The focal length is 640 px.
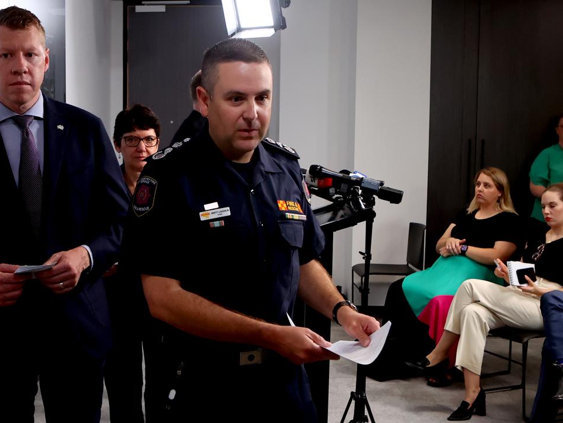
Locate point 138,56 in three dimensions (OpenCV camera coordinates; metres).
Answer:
(-1.24, -1.35, 5.63)

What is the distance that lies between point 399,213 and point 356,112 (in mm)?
918

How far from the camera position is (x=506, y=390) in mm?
3642

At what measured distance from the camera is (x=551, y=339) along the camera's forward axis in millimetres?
3050

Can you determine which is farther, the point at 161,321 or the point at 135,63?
the point at 135,63

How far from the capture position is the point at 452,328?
11.7ft

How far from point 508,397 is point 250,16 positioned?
2.62m

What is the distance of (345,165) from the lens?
18.3ft

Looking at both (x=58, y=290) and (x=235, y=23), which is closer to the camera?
(x=58, y=290)

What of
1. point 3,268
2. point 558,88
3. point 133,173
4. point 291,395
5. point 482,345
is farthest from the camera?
point 558,88

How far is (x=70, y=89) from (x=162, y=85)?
1.57m

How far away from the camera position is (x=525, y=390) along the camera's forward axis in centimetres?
363

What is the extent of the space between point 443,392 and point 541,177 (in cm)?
219

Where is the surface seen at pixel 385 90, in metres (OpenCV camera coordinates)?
(0.86, -1.00, 5.32)

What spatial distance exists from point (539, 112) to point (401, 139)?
114cm

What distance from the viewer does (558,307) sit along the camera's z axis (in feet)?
10.2

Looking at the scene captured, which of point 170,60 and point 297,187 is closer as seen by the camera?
point 297,187

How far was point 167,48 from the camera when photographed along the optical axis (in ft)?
18.4

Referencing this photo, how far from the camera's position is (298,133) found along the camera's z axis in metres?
5.59

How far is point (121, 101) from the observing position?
565 centimetres

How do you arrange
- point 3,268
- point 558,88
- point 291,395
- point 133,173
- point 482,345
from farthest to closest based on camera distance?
point 558,88 → point 482,345 → point 133,173 → point 3,268 → point 291,395

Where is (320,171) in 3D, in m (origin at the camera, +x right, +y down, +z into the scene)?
(0.13, -0.14, 2.19)

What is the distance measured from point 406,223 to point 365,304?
10.1 ft
